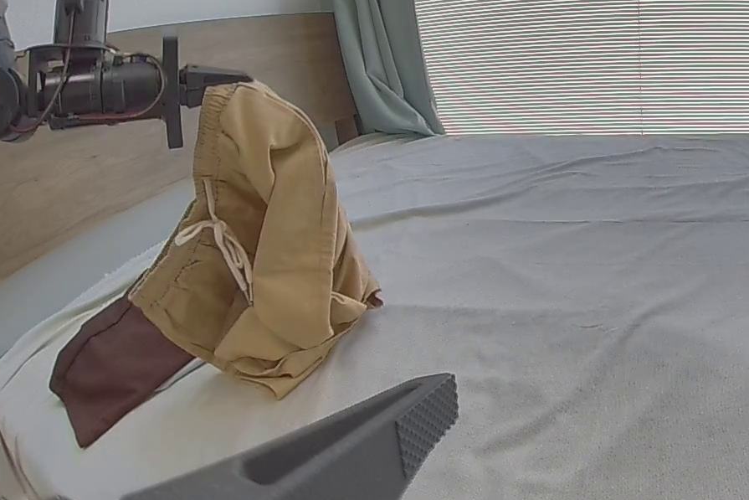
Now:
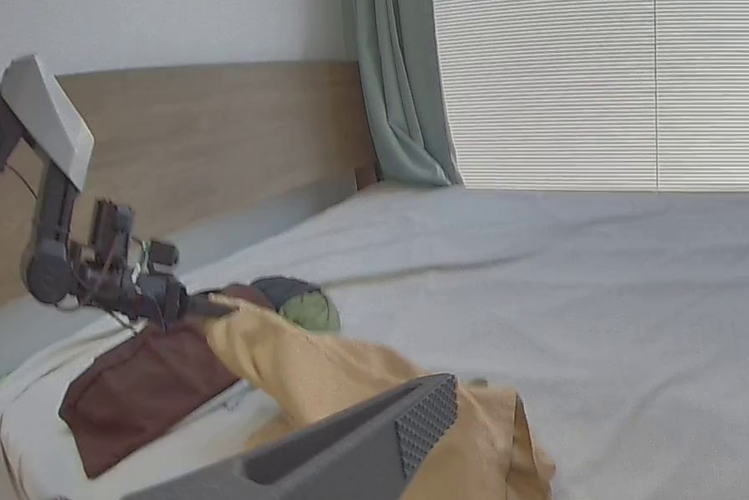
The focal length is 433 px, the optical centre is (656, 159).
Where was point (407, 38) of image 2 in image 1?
out of view
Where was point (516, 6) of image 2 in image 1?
out of view
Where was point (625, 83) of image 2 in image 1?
[607, 29]
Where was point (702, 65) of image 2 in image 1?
[685, 11]
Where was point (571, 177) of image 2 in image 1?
[554, 125]
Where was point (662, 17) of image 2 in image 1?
out of view
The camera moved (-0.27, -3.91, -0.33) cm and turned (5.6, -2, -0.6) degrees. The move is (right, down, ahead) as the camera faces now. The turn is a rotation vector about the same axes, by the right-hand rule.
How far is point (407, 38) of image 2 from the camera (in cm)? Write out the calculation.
In image 1: out of view, so can't triangulate
Estimated depth ≈ 136.6 cm
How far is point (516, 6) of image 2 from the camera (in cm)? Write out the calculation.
In image 1: out of view, so can't triangulate
Estimated depth ≈ 146.7 cm
